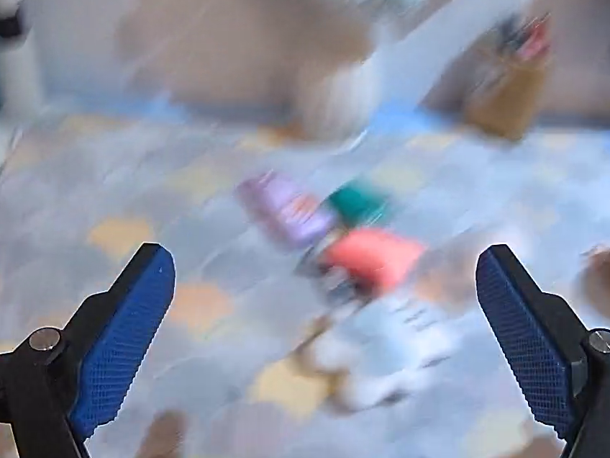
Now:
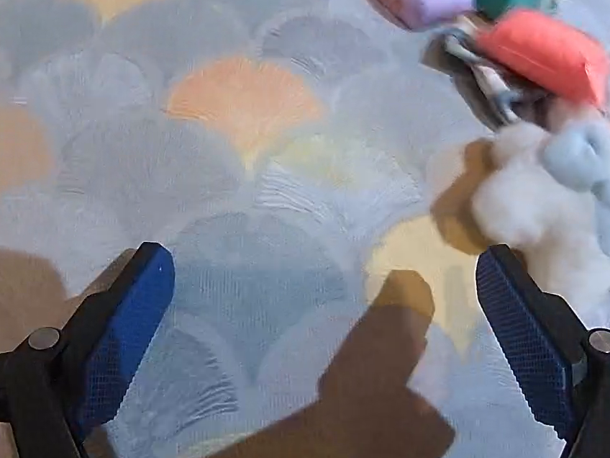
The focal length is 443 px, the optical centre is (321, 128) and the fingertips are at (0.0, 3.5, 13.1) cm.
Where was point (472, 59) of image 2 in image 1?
[323, 267]
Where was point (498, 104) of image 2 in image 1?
[332, 295]
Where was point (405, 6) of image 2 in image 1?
[286, 236]
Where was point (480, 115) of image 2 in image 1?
[322, 302]
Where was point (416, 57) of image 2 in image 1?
[291, 269]
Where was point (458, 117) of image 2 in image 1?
[311, 304]
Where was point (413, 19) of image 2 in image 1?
[292, 244]
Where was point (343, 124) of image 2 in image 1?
[244, 316]
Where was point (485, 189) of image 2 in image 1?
[312, 345]
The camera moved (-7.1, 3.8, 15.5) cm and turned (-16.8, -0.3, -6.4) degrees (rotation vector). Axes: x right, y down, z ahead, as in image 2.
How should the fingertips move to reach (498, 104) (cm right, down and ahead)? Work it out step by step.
Match in image 1: (332, 295)
Lens distortion: small
With the camera's turn undone = (332, 295) rotated by (16.8, 0.3, 6.4) degrees = (323, 158)
Shift in x = 323 - 498 = -175 px
Pixels from centre = 323 - 321 = 2 px
Depth = (focal length * move right - pixels from centre * move ahead) / shift = (443 * (-7.1) - 2 * 15.5) / (-175) = (-3145.3 - 31) / (-175) = -3176.3 / (-175) = 18.2 cm
Right of the camera ≈ 7.7 cm
Down from the camera ≈ -1.0 cm
From the fingertips = (right, down, depth) - fingertips = (7.7, -1.0, 18.2) - (0.0, 3.5, 13.1) = (7.7, -4.5, 5.1) cm
Between the fingers? no
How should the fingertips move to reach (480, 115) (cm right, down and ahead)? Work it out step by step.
Match in image 1: (322, 302)
Lens distortion: small
With the camera's turn undone = (322, 302) rotated by (16.8, 0.3, 6.4) degrees = (313, 163)
Shift in x = 313 - 480 = -167 px
Pixels from centre = 313 - 321 = -8 px
Depth = (focal length * move right - pixels from centre * move ahead) / shift = (443 * (-7.1) - (-8) * 15.5) / (-167) = (-3145.3 - (-124)) / (-167) = -3021.3 / (-167) = 18.1 cm
Right of the camera ≈ 6.8 cm
Down from the camera ≈ -0.6 cm
From the fingertips = (right, down, depth) - fingertips = (6.8, -0.6, 18.1) - (0.0, 3.5, 13.1) = (6.8, -4.1, 5.0) cm
Between the fingers? no
